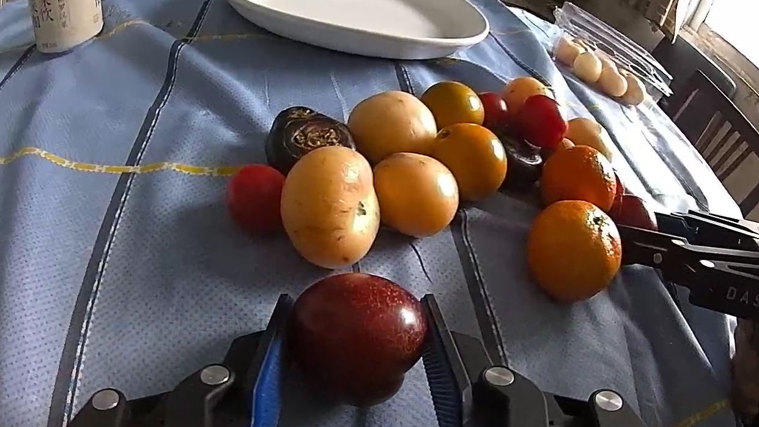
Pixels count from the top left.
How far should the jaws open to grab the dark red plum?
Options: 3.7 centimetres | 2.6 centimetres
3.7 centimetres
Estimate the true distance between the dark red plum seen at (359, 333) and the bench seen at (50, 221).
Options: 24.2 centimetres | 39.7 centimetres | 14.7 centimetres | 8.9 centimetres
14.7 centimetres
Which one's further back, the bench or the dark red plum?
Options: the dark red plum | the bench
the bench
